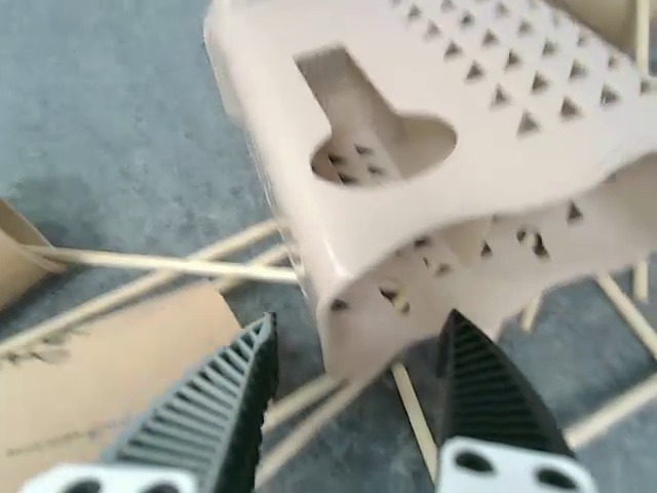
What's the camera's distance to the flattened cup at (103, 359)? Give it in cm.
15.2

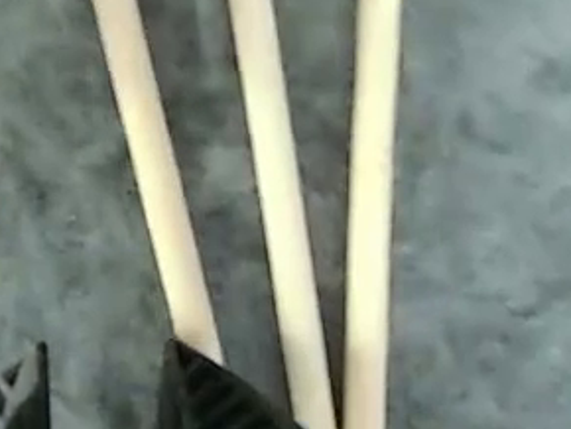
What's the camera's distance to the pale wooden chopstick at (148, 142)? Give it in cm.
13.5

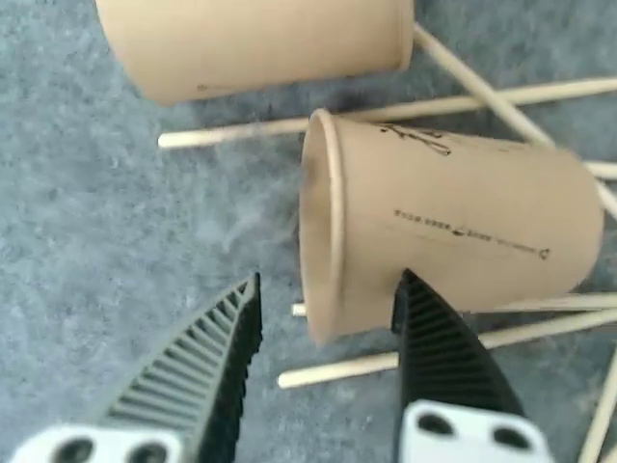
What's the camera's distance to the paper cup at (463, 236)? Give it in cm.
13.1

